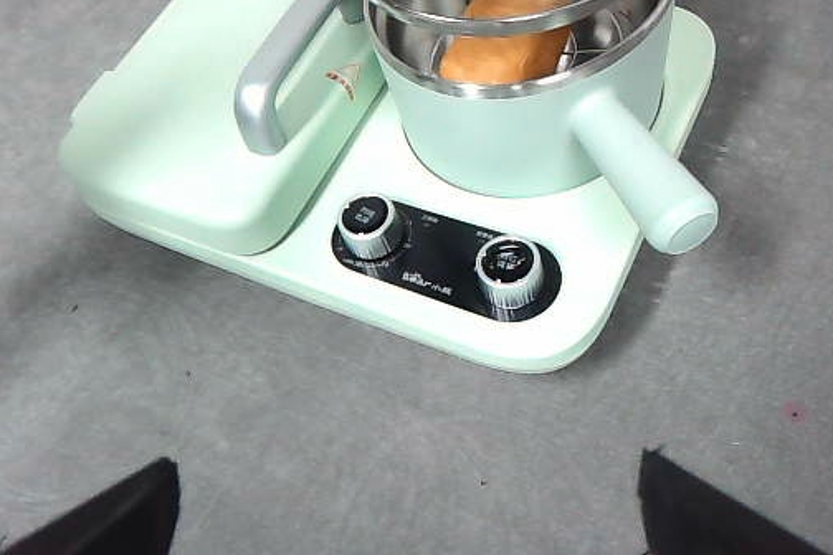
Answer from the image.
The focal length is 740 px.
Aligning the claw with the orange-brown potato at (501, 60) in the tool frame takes 2 inches right and 2 inches up.
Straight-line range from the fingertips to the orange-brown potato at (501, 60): 11 inches.
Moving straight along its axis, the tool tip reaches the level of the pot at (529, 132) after 10 inches.
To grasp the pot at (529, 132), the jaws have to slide right.
